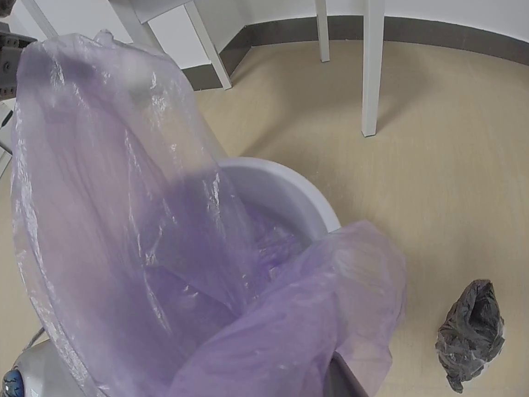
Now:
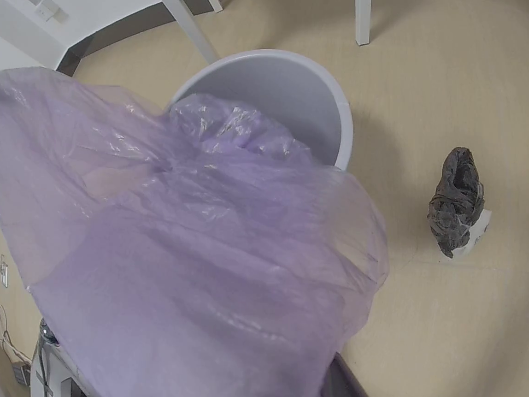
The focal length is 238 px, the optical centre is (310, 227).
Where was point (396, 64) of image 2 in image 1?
[403, 158]
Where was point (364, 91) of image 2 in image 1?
[369, 189]
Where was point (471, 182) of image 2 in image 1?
[490, 318]
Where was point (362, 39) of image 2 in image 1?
[368, 130]
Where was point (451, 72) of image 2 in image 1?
[461, 166]
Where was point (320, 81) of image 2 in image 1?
[314, 210]
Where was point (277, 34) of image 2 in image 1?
[282, 121]
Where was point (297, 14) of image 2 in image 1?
[303, 99]
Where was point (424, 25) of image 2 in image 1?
[431, 113]
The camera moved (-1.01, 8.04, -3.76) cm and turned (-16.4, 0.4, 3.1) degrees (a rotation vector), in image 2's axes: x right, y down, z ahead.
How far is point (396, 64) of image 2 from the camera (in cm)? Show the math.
Match in image 1: (403, 158)
Lens distortion: too large to triangulate
Depth ≈ 45.9 cm
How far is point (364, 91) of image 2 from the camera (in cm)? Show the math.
Match in image 1: (369, 189)
Lens distortion: too large to triangulate
Depth ≈ 46.0 cm
